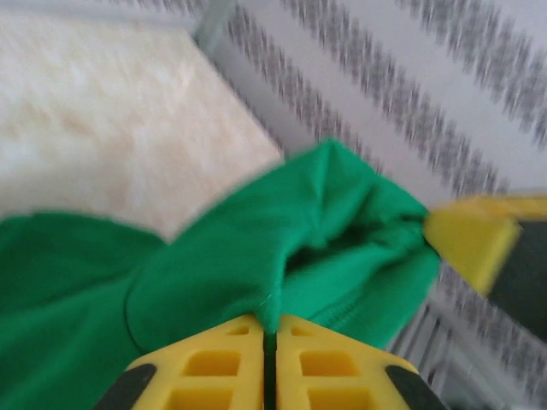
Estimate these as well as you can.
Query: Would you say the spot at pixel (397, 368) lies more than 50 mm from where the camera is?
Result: yep
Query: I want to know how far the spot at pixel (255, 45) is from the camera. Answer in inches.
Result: Looks like 28 in.
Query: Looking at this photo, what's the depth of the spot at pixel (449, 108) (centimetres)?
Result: Roughly 52 cm.
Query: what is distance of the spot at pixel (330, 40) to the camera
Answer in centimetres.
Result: Roughly 60 cm.
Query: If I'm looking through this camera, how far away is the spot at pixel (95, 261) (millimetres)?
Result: 319 mm, roughly.
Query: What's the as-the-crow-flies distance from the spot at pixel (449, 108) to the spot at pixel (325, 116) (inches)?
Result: Estimated: 9 in.
